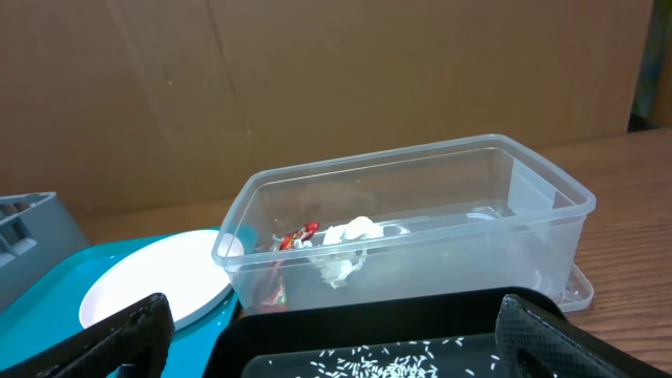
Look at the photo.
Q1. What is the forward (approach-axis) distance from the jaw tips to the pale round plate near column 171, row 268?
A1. About 291 millimetres

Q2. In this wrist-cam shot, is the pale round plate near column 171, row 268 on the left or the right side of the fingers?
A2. Left

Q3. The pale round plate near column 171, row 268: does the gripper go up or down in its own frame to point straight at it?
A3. Down

